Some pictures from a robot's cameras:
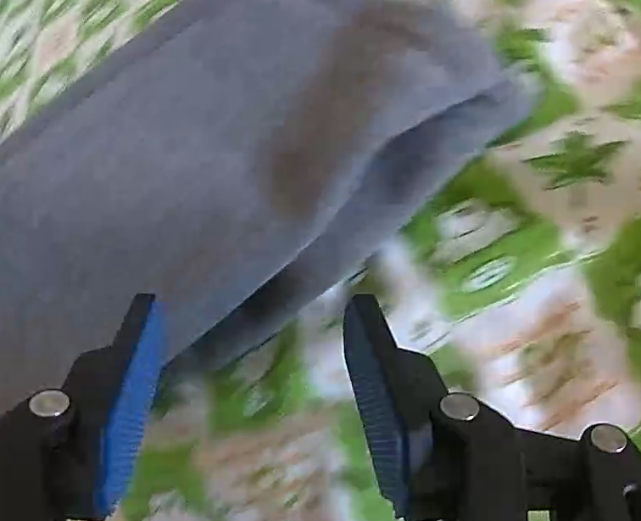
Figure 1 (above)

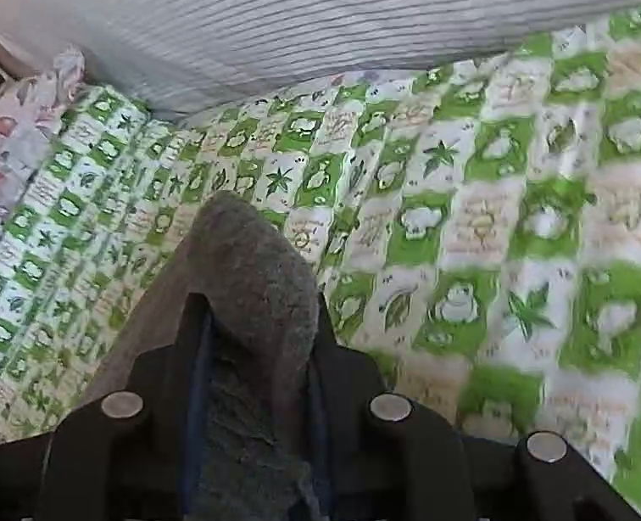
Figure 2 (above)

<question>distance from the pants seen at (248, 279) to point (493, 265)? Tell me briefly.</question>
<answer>I'd say 0.160 m.</answer>
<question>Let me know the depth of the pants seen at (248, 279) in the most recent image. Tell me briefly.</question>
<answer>Depth: 0.112 m.</answer>
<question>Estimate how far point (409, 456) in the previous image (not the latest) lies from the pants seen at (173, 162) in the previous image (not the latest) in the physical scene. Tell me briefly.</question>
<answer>Just about 0.154 m.</answer>
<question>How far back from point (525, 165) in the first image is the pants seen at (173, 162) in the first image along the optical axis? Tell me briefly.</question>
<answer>0.036 m.</answer>
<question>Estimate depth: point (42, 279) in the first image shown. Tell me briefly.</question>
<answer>About 0.202 m.</answer>
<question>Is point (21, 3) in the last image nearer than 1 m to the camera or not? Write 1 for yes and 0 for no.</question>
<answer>1</answer>
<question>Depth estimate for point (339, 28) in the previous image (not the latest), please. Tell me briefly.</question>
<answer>I'd say 0.192 m.</answer>
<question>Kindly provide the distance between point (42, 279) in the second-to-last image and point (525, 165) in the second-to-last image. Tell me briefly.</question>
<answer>About 0.195 m apart.</answer>
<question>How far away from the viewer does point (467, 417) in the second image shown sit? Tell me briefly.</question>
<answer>0.208 m.</answer>
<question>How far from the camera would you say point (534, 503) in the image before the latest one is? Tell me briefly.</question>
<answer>I'd say 0.075 m.</answer>
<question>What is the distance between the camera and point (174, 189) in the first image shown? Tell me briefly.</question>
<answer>About 0.192 m from the camera.</answer>
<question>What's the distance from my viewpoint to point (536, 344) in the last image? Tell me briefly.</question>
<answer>It's 0.201 m away.</answer>
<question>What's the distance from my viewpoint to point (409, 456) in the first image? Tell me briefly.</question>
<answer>It's about 0.077 m away.</answer>
